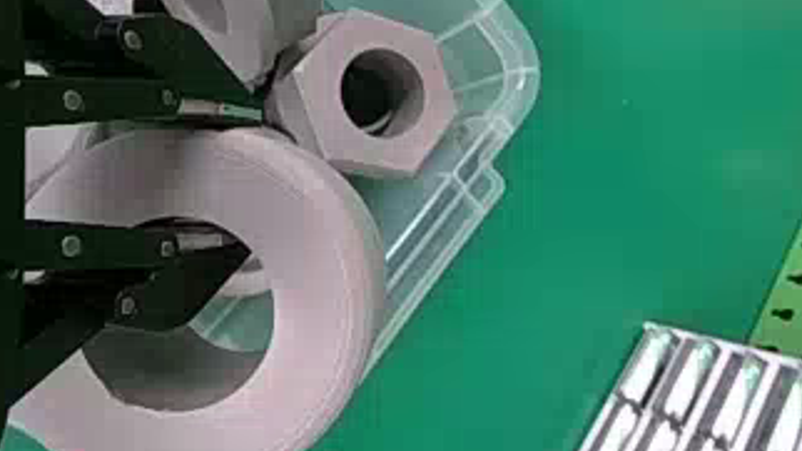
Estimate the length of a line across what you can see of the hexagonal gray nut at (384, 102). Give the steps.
Actual size ≈ 8.7 cm
Endpoints: (308, 53), (440, 138)
Apparent size = √((440 − 308)² + (138 − 53)²) = 157 px
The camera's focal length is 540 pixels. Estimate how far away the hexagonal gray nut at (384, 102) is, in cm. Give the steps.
Distance = focal length × actual size / apparent size = 540 × 8.7 / 157 = 29.9 cm
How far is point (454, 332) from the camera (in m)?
0.436
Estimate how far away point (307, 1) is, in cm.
26.8
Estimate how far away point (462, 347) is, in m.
0.438
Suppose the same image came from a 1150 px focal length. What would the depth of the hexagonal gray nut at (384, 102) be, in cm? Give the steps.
Distance = focal length × actual size / apparent size = 1150 × 8.7 / 157 = 63.7 cm
